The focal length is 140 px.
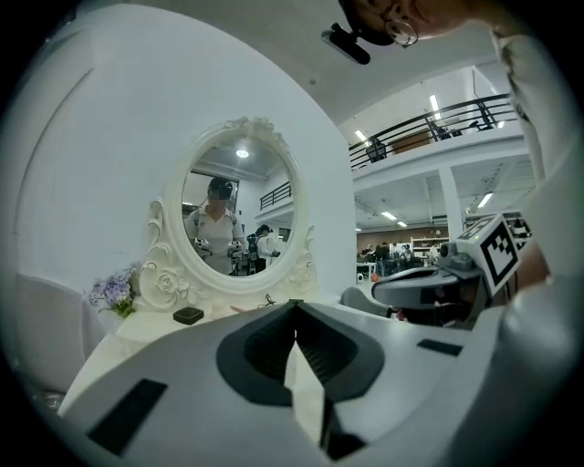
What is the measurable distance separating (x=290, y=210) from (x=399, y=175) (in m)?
2.600

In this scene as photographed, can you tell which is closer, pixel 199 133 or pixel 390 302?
pixel 390 302

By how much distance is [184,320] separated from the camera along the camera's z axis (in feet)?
0.869

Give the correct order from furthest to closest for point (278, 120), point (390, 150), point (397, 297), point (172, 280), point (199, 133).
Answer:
point (390, 150) > point (278, 120) > point (199, 133) > point (172, 280) > point (397, 297)

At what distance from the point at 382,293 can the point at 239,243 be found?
0.455 metres

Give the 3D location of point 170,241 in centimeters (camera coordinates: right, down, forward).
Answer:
(-34.0, 2.0, 30.8)

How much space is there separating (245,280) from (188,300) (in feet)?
0.626

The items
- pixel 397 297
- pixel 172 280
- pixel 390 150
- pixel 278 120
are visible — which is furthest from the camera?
pixel 390 150

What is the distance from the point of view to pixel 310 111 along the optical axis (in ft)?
2.511

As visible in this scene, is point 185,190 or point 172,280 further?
point 185,190

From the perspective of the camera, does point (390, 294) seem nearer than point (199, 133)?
Yes

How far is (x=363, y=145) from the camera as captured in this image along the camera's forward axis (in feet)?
9.661

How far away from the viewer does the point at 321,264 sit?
68.9 centimetres

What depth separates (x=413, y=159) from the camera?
69.74 inches

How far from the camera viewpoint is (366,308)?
0.817m

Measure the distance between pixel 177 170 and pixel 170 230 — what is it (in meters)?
0.188

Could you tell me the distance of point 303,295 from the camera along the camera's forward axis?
57.5cm

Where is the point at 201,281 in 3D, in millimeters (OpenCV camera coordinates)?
(-270, 140, 352)

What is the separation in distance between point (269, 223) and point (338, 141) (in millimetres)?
945

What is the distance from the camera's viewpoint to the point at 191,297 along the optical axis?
33.2cm

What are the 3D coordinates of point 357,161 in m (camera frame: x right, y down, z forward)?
(1.550, -1.745, 2.932)

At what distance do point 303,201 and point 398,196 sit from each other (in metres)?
3.486

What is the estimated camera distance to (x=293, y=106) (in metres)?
0.653
